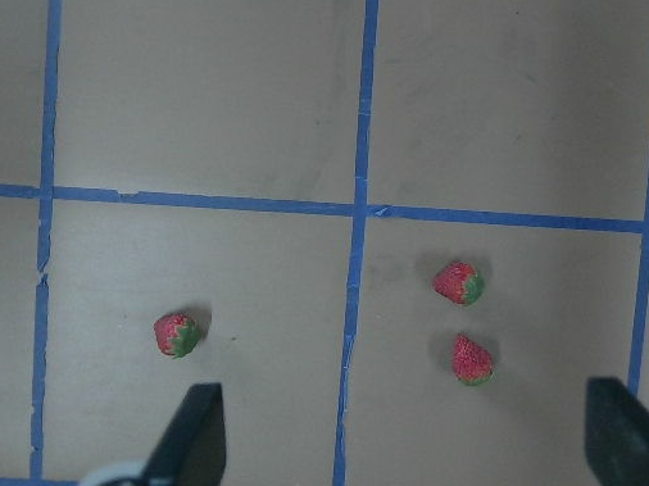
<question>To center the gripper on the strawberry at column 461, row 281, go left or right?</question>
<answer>right</answer>
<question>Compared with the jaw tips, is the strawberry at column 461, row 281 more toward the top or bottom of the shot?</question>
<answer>top</answer>
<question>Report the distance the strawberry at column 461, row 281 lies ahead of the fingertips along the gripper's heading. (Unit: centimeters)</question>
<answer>29.2 cm</answer>
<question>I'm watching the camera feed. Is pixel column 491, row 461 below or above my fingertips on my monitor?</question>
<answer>below</answer>
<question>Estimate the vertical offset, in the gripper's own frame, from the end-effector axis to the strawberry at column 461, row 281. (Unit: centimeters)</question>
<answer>down 5.0 cm</answer>
